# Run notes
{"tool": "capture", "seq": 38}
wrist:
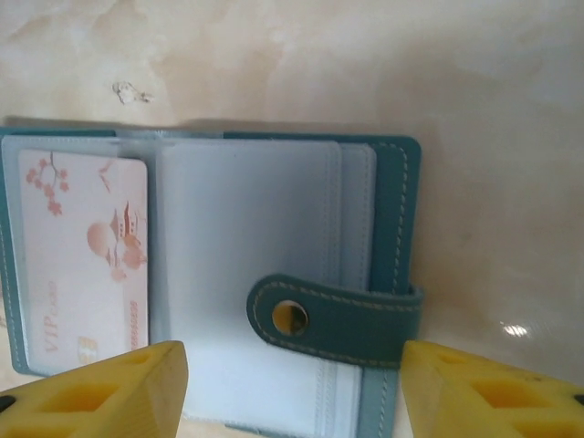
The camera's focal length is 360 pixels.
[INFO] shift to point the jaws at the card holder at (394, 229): Right 28 millimetres, up 27 millimetres
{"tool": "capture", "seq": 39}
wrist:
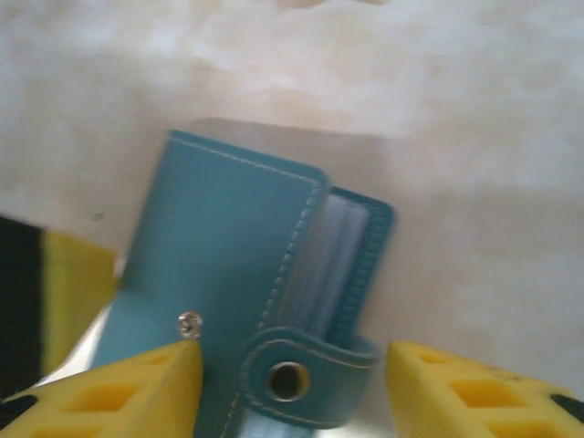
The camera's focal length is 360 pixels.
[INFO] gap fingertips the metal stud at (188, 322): 33 millimetres
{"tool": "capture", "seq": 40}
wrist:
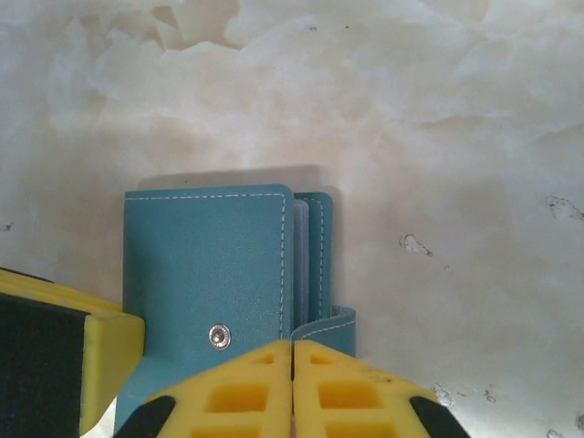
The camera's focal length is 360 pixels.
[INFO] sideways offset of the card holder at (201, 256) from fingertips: Left 32 millimetres
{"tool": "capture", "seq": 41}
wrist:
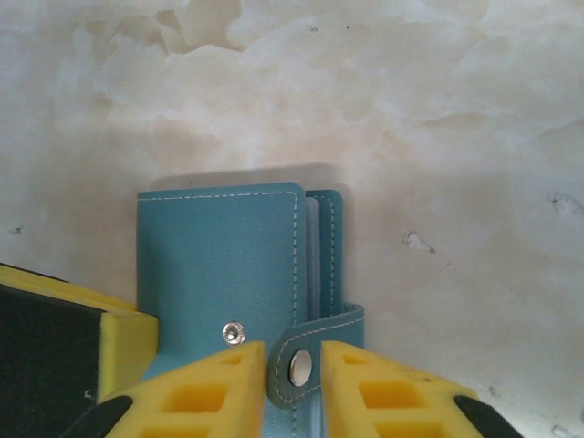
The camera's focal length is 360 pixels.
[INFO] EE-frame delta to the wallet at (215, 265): Left 27 millimetres, up 5 millimetres, forward 37 millimetres
